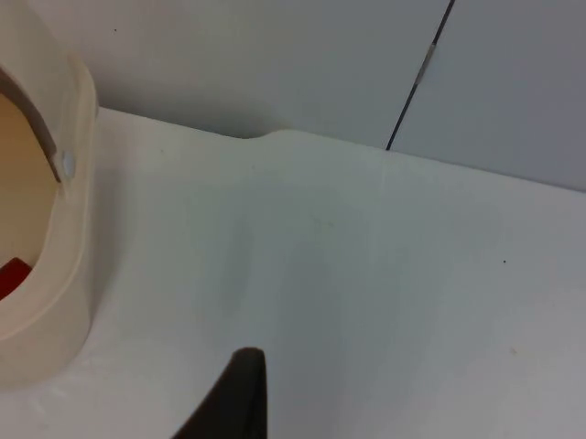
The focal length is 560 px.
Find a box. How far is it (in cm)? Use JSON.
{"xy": [55, 230], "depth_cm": 35.7}
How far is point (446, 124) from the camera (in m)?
0.581
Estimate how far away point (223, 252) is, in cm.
52.9
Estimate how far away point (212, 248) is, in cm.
53.1
